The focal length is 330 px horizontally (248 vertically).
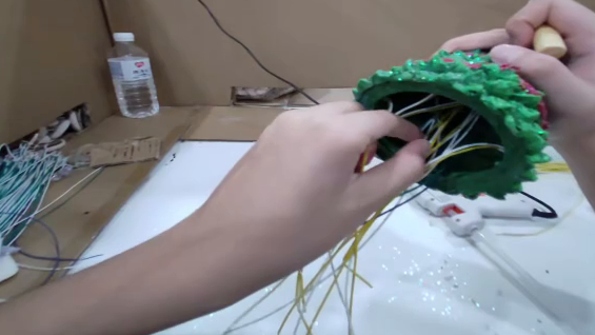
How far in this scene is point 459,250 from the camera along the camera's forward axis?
36.2 centimetres

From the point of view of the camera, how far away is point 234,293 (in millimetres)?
142

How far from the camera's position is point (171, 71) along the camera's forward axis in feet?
2.165

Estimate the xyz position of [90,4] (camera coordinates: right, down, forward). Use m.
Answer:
(-0.378, -0.387, 0.539)

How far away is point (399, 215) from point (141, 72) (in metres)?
0.544

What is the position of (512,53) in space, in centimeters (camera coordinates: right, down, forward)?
(10.7, -7.3, 14.7)

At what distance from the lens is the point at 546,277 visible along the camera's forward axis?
0.335m

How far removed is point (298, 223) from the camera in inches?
5.17

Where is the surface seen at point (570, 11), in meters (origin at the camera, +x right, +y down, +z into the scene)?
(0.135, -0.100, 0.138)

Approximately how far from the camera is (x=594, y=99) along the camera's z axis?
0.143 metres

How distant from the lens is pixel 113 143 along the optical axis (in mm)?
544

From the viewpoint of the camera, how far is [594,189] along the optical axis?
0.209m

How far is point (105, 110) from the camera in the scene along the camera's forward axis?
2.145ft
